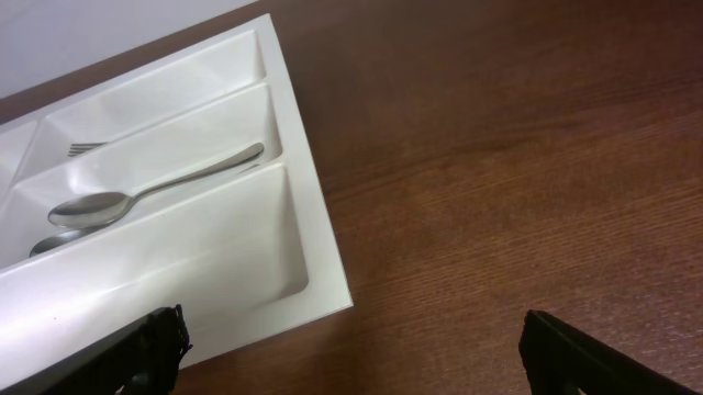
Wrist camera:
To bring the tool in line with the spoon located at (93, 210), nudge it left.
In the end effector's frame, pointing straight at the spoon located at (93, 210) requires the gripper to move down.
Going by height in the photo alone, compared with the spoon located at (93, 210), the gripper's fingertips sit lower.
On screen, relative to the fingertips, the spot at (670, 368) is lower.
